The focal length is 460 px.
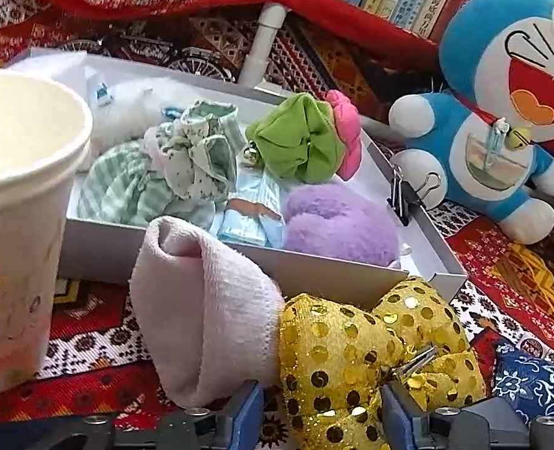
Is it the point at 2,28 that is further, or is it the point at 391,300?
the point at 2,28

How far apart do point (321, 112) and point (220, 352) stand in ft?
0.636

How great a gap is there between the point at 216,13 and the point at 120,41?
4.33 inches

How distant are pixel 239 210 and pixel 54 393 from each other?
14.6 centimetres

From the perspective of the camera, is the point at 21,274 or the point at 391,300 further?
the point at 391,300

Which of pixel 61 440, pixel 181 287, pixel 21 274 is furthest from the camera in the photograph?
pixel 181 287

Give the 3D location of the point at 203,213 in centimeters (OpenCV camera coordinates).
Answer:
(-3.6, -0.6, 22.5)

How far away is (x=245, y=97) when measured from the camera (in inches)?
15.55

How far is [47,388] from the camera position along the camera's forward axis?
0.152 meters

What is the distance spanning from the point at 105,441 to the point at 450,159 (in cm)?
38.0

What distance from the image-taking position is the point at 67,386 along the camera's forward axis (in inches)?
6.14

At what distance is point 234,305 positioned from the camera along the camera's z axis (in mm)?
158

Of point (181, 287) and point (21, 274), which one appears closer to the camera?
point (21, 274)

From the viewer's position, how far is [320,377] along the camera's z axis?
154mm

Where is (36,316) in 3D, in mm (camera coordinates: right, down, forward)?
(-82, 28, 139)

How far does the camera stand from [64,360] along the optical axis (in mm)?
165

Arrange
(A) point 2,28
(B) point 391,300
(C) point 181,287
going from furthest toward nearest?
(A) point 2,28 > (B) point 391,300 > (C) point 181,287

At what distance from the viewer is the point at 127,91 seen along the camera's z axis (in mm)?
250

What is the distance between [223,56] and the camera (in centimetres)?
47.9

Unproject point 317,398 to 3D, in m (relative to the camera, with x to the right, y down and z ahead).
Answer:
(0.013, 0.059, 0.151)

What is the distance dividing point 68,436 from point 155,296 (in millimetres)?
79

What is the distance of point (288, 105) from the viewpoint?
0.302 meters

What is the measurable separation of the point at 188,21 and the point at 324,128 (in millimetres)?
241
